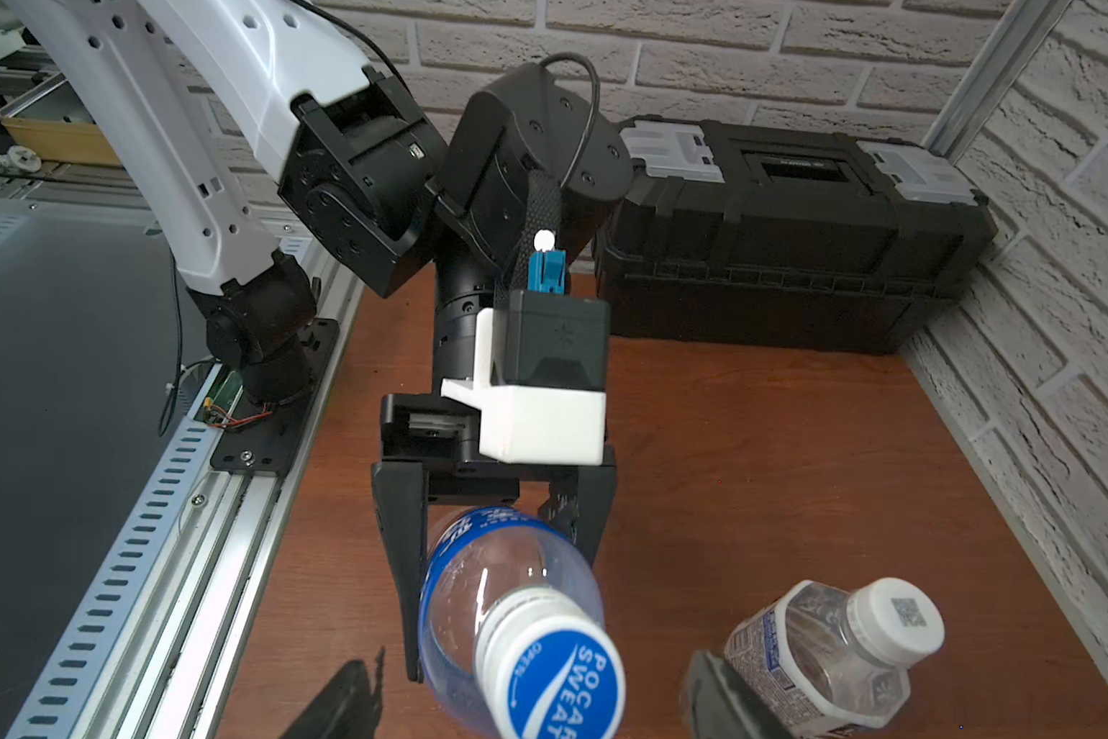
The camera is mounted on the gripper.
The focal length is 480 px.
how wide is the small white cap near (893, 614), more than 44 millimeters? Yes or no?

no

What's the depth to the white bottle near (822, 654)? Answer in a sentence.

Seen from the camera, the white bottle near (822, 654) lies at a depth of 22.5 centimeters.

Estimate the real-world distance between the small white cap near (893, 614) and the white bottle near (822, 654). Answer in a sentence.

The small white cap near (893, 614) and the white bottle near (822, 654) sit about 3.9 centimeters from each other.

